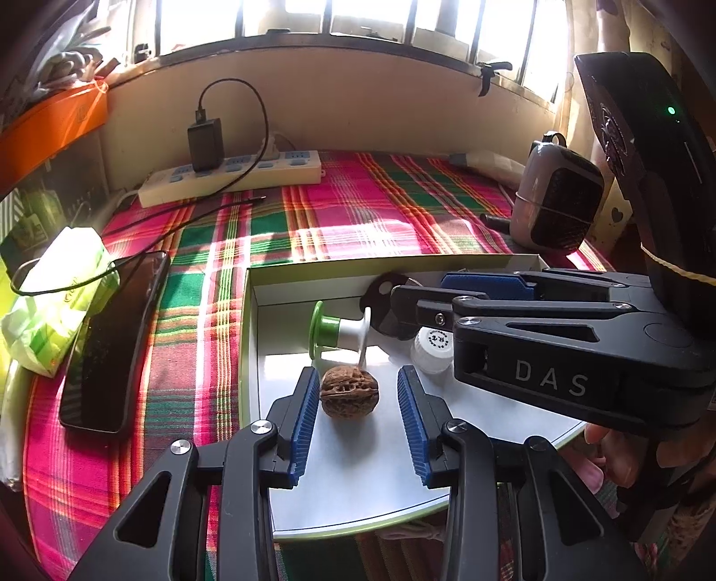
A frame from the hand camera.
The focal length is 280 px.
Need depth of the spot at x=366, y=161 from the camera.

About 0.40 metres.

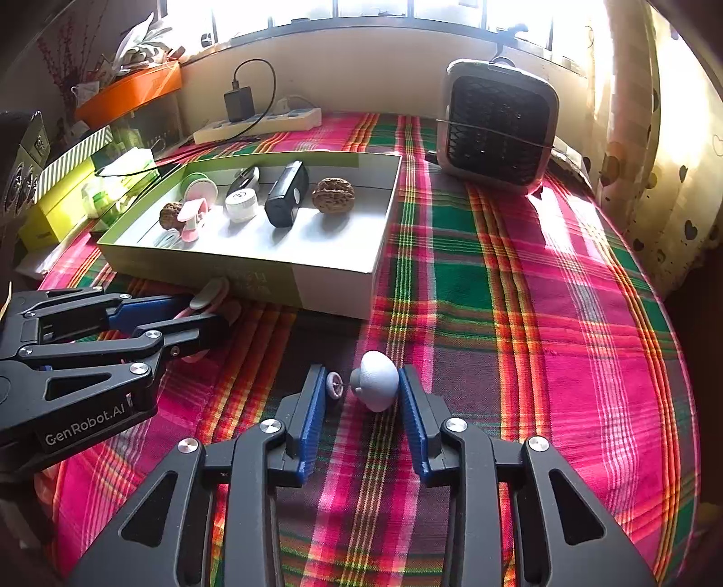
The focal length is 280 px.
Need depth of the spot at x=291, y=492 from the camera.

About 0.09 metres.

